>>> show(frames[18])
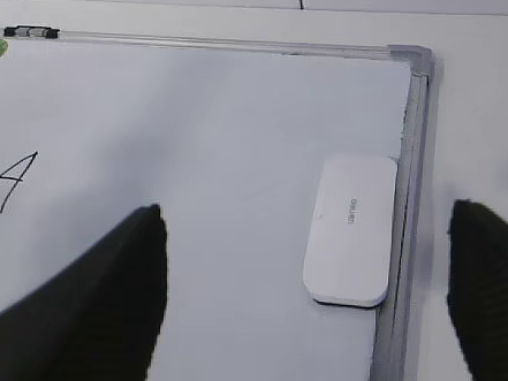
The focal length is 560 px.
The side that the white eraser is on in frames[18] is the right.
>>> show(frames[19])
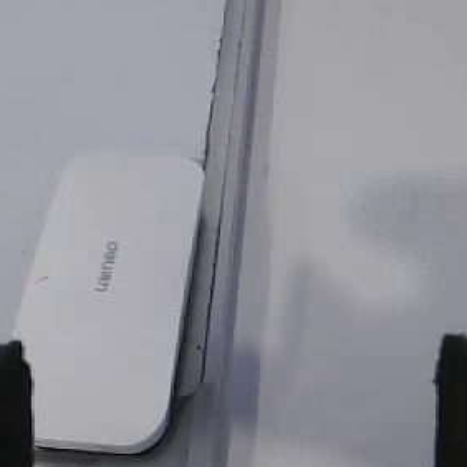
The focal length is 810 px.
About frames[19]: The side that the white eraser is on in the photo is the left.
